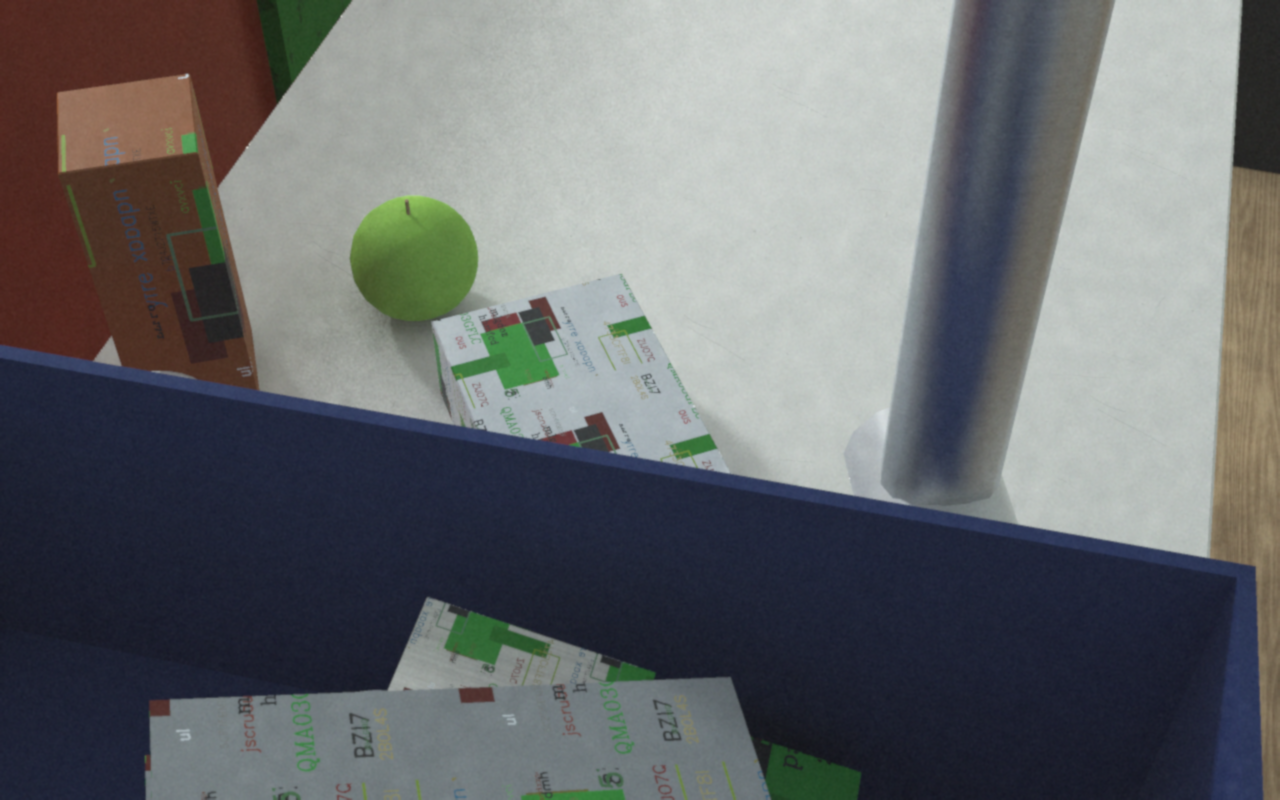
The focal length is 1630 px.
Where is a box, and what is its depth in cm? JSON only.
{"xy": [155, 229], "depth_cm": 84.7}
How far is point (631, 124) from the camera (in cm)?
114.8
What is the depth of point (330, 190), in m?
1.10
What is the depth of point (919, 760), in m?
0.74
